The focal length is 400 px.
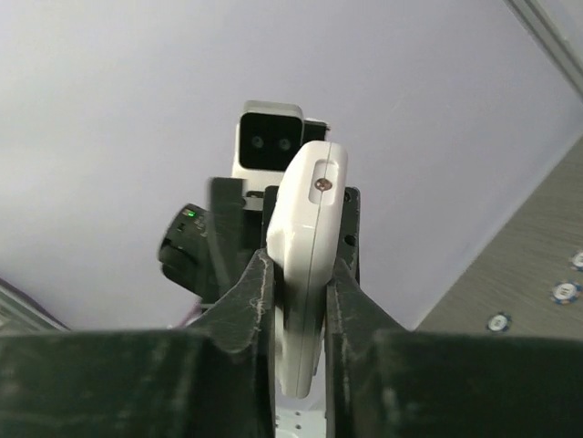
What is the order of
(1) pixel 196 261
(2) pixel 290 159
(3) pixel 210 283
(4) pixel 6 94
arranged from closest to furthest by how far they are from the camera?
1. (3) pixel 210 283
2. (2) pixel 290 159
3. (1) pixel 196 261
4. (4) pixel 6 94

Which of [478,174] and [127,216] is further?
[478,174]

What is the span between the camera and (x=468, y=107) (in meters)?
0.761

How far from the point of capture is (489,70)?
0.755 metres

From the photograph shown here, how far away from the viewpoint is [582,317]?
1.562 ft

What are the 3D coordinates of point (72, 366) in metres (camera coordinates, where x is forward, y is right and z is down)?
(0.033, -0.018, 0.012)

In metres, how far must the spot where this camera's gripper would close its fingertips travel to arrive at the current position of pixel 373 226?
0.642

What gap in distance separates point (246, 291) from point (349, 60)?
27.38 inches

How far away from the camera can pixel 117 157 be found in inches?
27.09

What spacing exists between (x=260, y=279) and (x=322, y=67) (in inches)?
26.35

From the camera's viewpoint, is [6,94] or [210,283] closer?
[210,283]

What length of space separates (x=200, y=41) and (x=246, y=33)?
0.259 feet

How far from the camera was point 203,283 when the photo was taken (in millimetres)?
240

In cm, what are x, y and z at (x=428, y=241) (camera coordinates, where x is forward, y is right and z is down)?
(79.2, 28.1, 4.6)

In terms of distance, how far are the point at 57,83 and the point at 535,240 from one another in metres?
0.829

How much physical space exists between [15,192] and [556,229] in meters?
0.893

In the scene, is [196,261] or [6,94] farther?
[6,94]

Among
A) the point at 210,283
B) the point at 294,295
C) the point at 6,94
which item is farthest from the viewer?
the point at 6,94

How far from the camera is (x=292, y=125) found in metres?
0.262

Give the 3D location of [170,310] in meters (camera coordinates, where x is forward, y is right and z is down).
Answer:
(0.740, -0.223, 0.170)

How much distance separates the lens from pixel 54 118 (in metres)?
0.667

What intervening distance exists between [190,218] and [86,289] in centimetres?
49.3

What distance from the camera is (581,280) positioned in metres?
0.512

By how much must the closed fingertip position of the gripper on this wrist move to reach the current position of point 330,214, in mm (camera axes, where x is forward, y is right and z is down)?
(-38, 6, -19)

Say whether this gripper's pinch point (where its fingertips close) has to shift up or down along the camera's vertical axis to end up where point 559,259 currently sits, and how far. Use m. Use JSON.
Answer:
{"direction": "down", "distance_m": 0.043}

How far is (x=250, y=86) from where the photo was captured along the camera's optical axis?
0.700 m

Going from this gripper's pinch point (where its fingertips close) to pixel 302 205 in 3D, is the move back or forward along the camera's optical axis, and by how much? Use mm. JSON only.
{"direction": "back", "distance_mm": 37}
